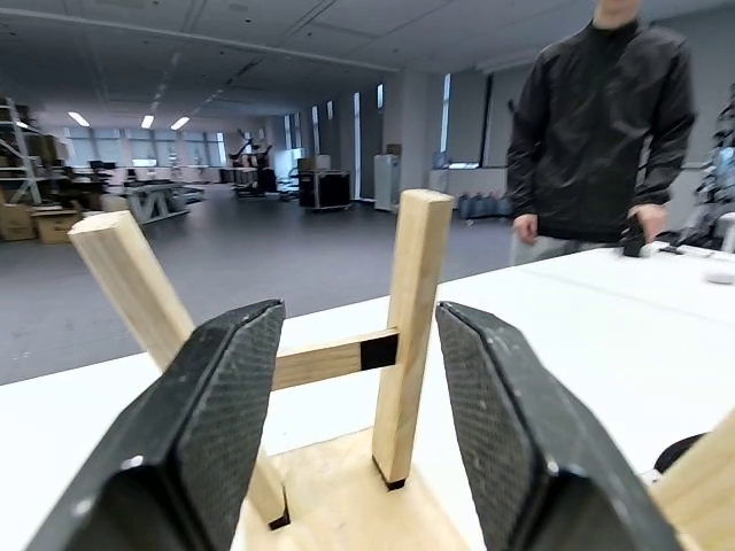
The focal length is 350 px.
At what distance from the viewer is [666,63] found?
2.946ft

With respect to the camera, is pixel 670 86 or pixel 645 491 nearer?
pixel 645 491

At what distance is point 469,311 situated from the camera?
0.081 meters

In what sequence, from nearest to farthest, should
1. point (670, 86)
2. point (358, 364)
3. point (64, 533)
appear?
point (64, 533), point (358, 364), point (670, 86)

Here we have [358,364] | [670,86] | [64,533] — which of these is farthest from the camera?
[670,86]

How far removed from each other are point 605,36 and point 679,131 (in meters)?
0.325

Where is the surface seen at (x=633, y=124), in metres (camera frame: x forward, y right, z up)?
(0.949, 0.728, 0.461)

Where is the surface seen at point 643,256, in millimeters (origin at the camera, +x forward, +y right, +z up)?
(939, 747, 99)

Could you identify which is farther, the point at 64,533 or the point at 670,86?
the point at 670,86

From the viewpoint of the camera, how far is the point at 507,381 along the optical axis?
0.204 ft

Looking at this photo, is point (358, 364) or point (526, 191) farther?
point (526, 191)

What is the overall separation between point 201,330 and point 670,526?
9.2cm

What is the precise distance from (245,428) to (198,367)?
0.063 feet

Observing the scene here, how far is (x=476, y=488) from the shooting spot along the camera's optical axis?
0.243 feet

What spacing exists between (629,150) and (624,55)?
0.814ft

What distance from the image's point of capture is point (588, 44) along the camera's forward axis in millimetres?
960

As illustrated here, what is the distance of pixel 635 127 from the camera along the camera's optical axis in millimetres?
950

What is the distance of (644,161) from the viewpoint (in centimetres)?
98.3

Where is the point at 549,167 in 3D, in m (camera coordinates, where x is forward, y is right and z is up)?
(1.075, 0.564, 0.390)

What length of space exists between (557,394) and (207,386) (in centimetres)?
6.2

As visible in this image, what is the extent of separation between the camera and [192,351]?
68 millimetres

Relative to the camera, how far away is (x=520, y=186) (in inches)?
44.41

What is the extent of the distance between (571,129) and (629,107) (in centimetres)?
14.1
